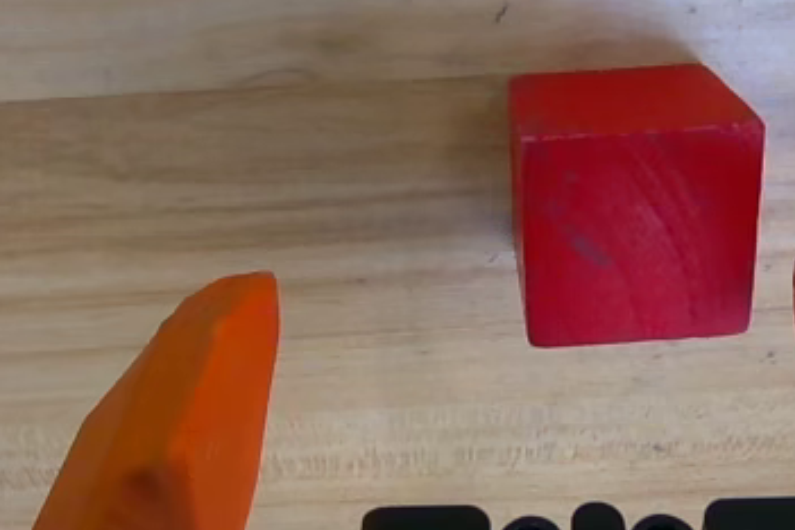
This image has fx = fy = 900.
Would you mind estimating how wide the red cube near x=635, y=202 is, in centimetres? Return JSON. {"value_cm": 4.1}
What's the depth of the red cube near x=635, y=202 in this frame, in centimetres? Return JSON. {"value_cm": 14.6}
